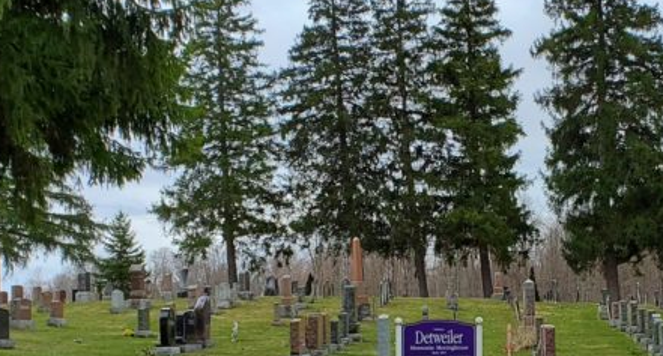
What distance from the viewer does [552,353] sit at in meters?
17.6

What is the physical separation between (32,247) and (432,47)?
1670 centimetres

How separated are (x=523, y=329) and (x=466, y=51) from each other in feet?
73.6

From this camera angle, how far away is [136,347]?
20791 millimetres

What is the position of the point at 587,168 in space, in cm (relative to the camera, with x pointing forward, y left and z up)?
(3922, -926, 30)

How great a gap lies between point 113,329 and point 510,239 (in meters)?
19.1

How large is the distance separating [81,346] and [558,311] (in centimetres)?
1564

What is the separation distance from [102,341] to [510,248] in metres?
22.7

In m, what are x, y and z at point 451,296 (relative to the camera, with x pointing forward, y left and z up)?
(34.42, -3.77, -3.70)

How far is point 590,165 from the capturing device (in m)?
39.4

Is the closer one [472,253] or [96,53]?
[96,53]

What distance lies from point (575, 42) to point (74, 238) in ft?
66.5

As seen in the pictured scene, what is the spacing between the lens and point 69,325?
26.2 metres

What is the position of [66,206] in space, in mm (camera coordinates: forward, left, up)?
(43306, 9808, -1016)

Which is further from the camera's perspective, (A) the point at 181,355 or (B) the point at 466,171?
(B) the point at 466,171

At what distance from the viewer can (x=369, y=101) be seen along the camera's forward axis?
146ft

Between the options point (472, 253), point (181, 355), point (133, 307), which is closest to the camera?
point (181, 355)

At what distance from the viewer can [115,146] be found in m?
14.2

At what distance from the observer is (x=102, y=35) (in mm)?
12694

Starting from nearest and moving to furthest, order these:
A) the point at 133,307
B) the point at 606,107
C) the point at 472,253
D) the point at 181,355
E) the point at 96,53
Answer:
the point at 96,53
the point at 181,355
the point at 133,307
the point at 606,107
the point at 472,253

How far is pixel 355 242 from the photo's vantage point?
31.5 meters

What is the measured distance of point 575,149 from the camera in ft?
133

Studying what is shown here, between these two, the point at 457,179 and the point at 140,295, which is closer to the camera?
the point at 140,295
